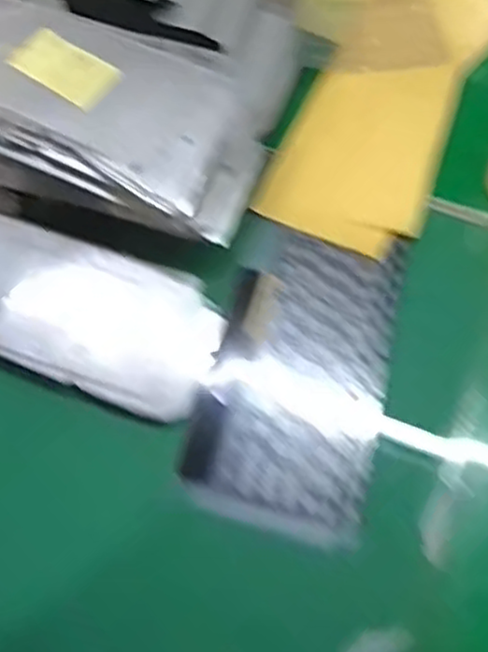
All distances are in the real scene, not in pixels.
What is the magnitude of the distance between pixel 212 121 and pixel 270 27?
18.8cm

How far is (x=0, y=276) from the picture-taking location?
0.732 metres

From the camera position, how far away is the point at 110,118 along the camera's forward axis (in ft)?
2.055

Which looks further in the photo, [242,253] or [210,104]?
[242,253]

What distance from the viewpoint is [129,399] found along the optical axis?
66.7cm

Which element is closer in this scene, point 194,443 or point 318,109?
point 194,443

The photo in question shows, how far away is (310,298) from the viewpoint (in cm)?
70.1

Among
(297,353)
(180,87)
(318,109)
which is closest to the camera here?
(180,87)

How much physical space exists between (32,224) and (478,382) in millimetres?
448

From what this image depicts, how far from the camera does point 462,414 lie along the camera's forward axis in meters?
0.671

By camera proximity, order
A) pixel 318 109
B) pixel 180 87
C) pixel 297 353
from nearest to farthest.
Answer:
1. pixel 180 87
2. pixel 297 353
3. pixel 318 109

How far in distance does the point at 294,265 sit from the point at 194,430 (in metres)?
0.186

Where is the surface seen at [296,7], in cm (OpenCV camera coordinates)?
(5.9, -35.1, 78.5)

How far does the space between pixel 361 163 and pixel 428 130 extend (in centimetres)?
8.4

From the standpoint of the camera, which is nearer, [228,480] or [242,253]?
[228,480]

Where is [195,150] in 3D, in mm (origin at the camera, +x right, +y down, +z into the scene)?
(-41, -149, 622)

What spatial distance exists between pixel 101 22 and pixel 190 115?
14.5 centimetres

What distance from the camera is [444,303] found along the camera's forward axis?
73.2cm

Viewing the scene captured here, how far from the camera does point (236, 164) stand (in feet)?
2.218

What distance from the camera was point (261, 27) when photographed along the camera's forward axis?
0.746m

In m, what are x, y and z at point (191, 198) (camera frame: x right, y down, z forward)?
(-0.045, -0.108, 0.628)

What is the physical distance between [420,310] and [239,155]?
0.229 m

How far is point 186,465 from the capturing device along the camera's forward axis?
25.85 inches
